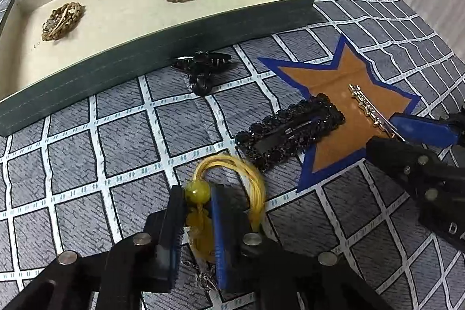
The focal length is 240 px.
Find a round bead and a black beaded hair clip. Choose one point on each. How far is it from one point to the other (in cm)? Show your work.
Round bead: at (196, 190), depth ≈ 12.0 cm
Black beaded hair clip: at (286, 133), depth ≈ 14.0 cm
Offset across the image ≈ 6.1 cm
Depth offset = 14.0 − 12.0 = 2.0 cm
Total distance = √(offset across the image² + depth offset²) = √(6.1² + 2.0²) = 6.4 cm
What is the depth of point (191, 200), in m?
0.119
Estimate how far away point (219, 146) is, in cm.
14.3
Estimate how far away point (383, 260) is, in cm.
10.2
